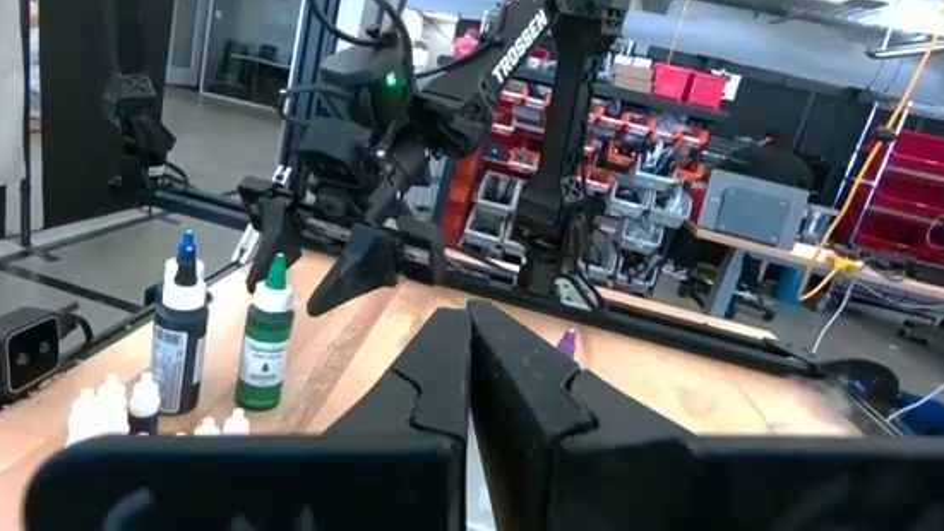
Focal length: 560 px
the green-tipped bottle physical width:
31 millimetres
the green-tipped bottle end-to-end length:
120 millimetres
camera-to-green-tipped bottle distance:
409 millimetres
